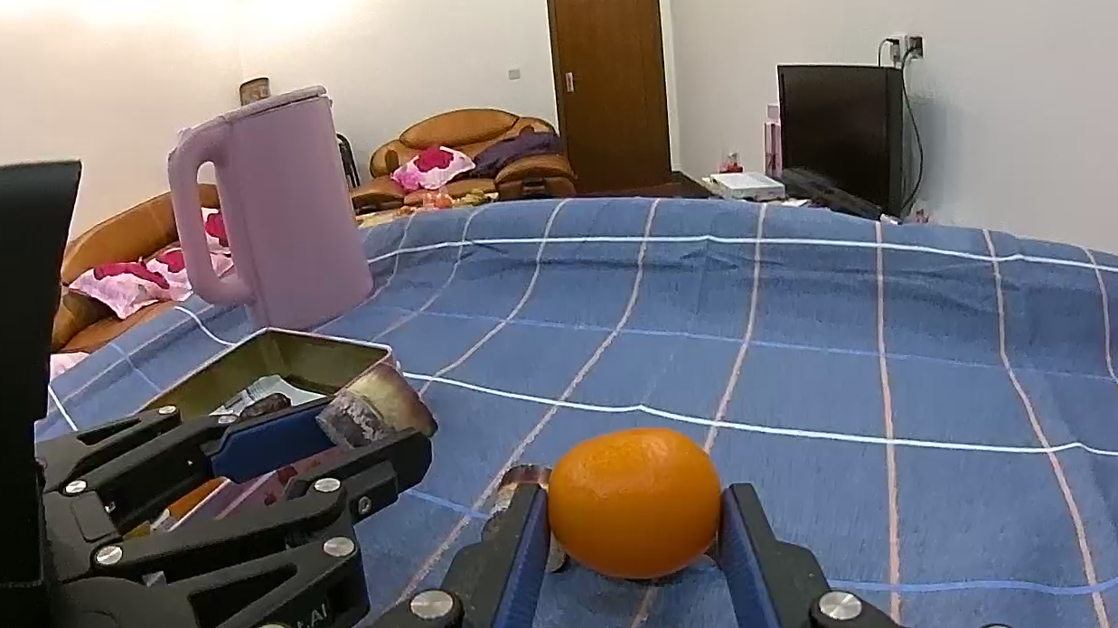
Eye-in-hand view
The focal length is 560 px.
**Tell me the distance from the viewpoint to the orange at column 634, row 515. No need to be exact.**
11 centimetres

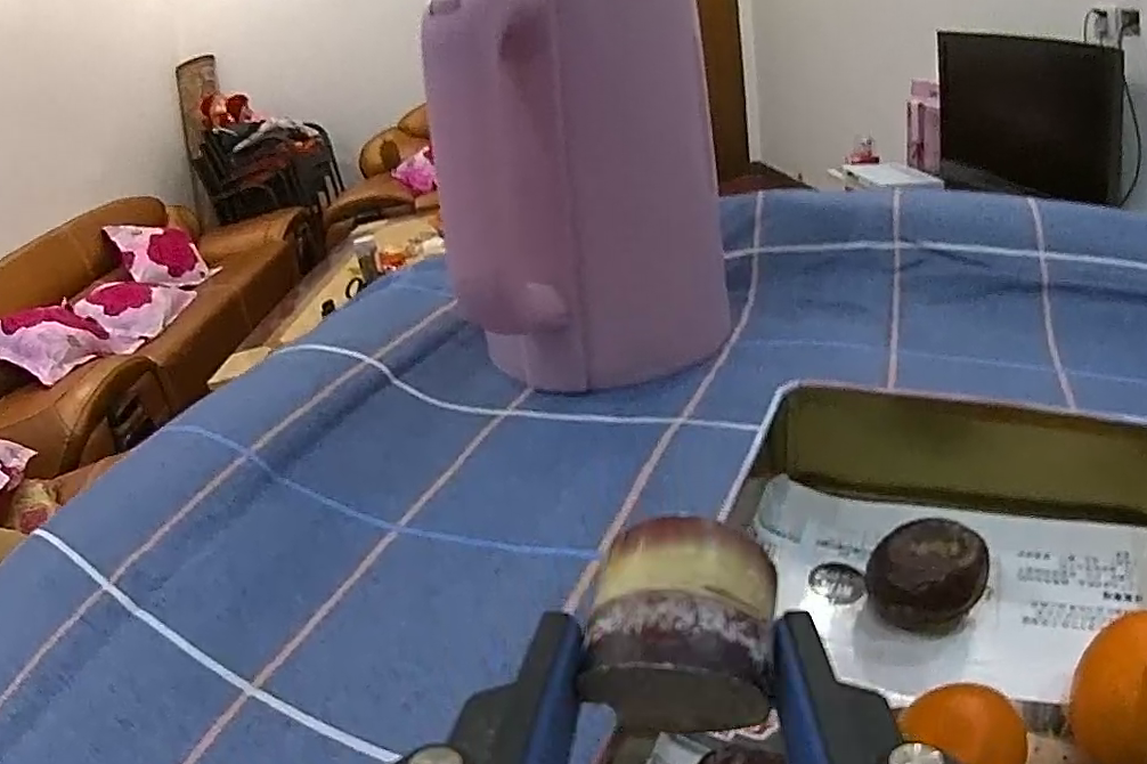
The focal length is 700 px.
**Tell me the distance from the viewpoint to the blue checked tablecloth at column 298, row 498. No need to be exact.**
26 centimetres

